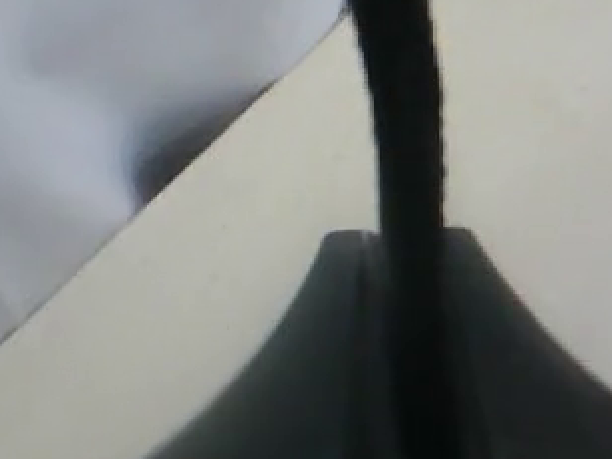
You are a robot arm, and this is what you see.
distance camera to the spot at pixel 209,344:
39.3 centimeters
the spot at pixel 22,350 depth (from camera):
40.1 centimeters
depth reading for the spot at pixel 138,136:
40.0 centimeters
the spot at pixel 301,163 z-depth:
42.4 centimeters
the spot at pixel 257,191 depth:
42.1 centimeters
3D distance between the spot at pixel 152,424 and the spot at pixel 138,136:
11.0 centimeters
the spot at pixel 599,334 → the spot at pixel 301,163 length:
14.2 centimeters
